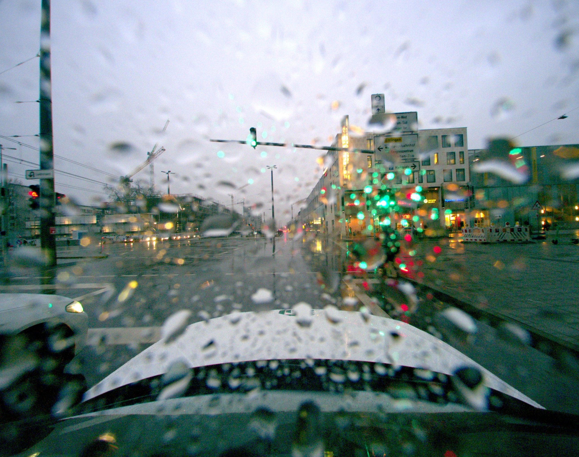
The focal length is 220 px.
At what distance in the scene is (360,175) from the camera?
10.5m

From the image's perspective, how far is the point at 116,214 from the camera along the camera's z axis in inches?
2598

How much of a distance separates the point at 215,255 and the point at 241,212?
2673cm

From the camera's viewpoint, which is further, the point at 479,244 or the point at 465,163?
the point at 479,244

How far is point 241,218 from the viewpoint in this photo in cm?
3850

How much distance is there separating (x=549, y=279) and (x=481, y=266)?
2.03m

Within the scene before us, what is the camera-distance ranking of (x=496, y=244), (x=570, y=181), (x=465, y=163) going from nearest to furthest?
(x=465, y=163) → (x=496, y=244) → (x=570, y=181)

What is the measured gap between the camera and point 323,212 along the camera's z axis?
2210 inches

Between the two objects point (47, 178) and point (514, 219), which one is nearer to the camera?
point (47, 178)

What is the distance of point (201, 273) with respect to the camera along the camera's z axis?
7.65 m

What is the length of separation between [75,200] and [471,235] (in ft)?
79.3

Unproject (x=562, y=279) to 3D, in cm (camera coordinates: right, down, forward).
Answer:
(640, 122, 516)

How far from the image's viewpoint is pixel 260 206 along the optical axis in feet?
129

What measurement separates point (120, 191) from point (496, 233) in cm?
9334

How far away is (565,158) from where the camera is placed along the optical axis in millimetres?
46323

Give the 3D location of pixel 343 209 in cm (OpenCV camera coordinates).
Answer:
(1016, -364, 4436)

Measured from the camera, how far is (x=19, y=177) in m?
9.28

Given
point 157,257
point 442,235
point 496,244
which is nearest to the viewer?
point 157,257

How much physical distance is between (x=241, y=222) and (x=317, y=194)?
2428 cm

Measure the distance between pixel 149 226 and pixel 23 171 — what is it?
229 ft

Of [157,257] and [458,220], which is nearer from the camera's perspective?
[157,257]

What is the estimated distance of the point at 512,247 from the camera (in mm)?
14159

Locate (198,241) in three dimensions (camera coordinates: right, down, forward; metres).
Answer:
(-18.10, 2.68, 41.37)
